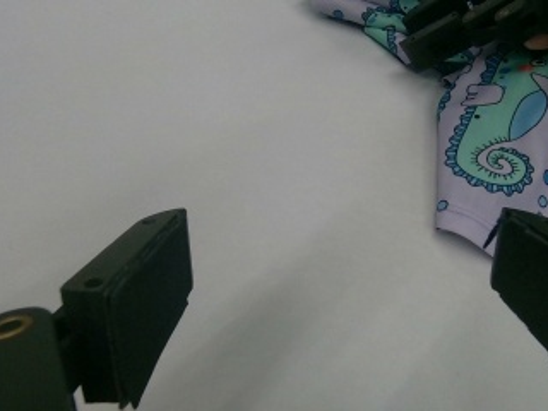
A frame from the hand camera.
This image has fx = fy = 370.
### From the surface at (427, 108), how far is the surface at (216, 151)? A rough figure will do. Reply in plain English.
Estimated: 13 cm.

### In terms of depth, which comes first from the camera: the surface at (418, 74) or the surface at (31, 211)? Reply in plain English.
the surface at (31, 211)

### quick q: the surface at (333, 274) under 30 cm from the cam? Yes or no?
Yes

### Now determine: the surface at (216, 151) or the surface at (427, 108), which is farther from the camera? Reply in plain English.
That's the surface at (427, 108).

